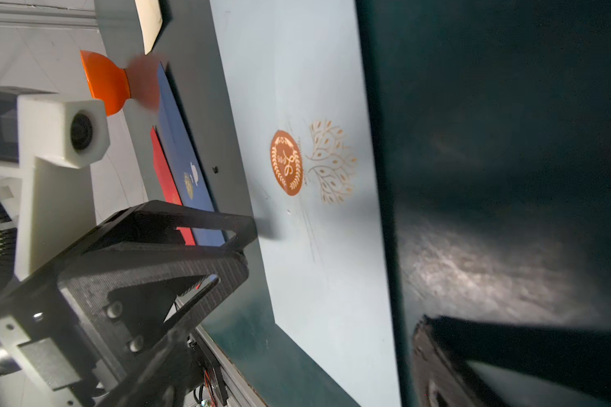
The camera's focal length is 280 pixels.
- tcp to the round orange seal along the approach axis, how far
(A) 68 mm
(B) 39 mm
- A
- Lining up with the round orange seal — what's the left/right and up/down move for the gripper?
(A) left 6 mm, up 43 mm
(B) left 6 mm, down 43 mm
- A
